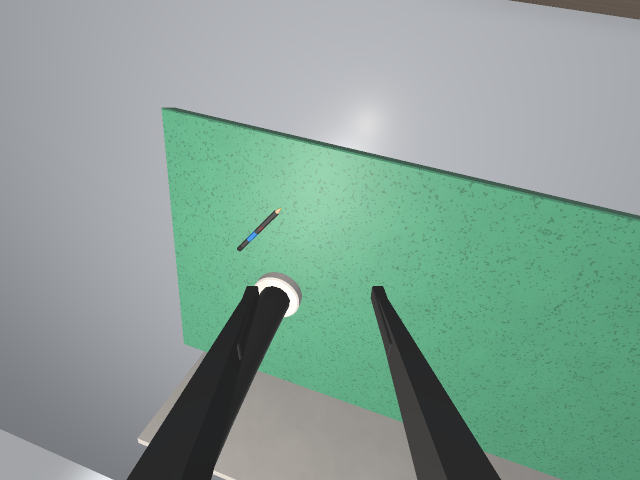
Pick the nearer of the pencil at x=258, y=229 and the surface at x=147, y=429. The pencil at x=258, y=229.
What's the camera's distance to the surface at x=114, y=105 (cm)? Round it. 115 centimeters.
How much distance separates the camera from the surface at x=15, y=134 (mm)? 1347 millimeters.
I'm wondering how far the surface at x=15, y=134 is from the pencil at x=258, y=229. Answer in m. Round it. 1.74 meters.
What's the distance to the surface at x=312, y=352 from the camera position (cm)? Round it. 56 centimeters.
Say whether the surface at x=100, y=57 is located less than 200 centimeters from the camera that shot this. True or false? True.
